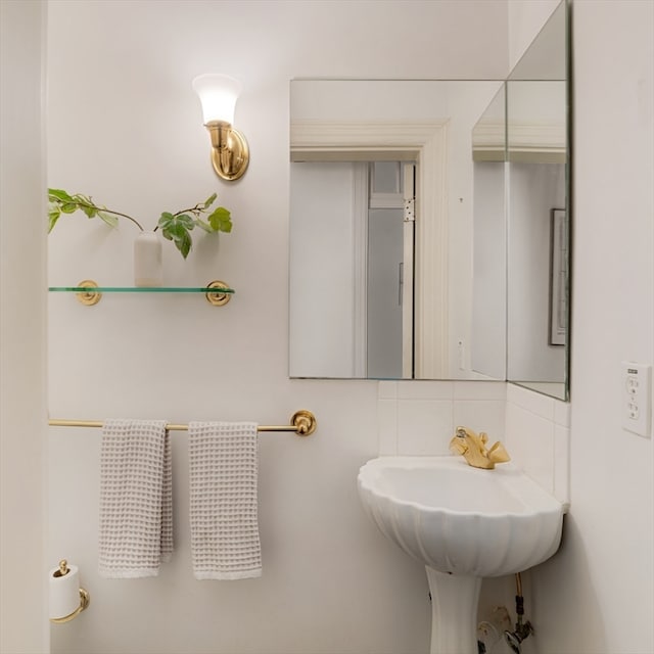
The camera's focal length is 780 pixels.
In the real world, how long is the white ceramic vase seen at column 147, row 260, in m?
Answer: I'd guess 0.105 m.
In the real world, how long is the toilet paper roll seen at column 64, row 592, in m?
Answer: I'd guess 0.104 m.
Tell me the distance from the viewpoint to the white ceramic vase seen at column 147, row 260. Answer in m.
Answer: About 1.541 m.
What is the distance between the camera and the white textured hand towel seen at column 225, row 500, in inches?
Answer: 59.8 in or so.
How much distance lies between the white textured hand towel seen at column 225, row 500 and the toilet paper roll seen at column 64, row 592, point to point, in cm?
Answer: 36.8 cm or so.
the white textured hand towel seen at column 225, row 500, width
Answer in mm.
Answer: I'd estimate 128 mm.
